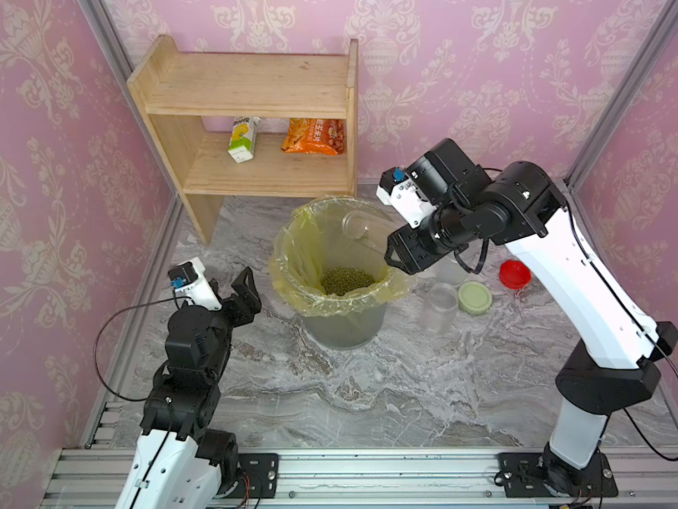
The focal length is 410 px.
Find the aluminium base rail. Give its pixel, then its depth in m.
(343, 496), 0.744 m
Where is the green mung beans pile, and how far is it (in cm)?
(339, 281), 97.5 cm
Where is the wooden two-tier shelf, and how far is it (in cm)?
(171, 86), 80.3 cm
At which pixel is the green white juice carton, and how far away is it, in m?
(242, 145), 0.943 m
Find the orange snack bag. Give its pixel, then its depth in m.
(304, 135), 0.970 m
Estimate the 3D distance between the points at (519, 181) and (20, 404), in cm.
85.3
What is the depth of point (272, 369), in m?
0.881
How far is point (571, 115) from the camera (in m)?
1.090
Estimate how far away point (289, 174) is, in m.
0.951
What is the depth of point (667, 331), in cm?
44.8
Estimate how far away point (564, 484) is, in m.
0.651
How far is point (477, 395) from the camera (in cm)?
84.6
